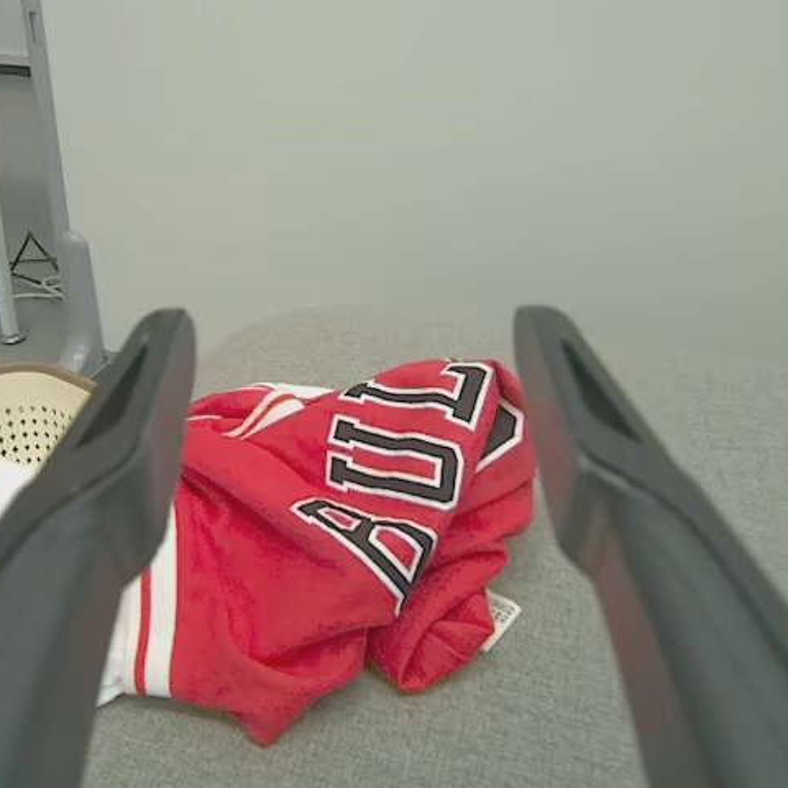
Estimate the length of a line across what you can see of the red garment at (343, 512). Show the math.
Physical span ≈ 13.5 cm
Endpoints: (265, 742), (393, 369)
Span in pixels = √((393 - 265)² + (742 - 369)²) = 394 px
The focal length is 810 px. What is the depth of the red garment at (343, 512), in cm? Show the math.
Distance from the camera = focal length × physical span / span in pixels = 810 × 13.5 / 394 = 27.8 cm
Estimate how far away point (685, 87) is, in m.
0.734
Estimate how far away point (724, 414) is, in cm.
42.0
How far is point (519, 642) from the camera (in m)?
0.279
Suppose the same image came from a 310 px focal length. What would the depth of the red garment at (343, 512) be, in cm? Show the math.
Distance from the camera = focal length × physical span / span in pixels = 310 × 13.5 / 394 = 10.6 cm
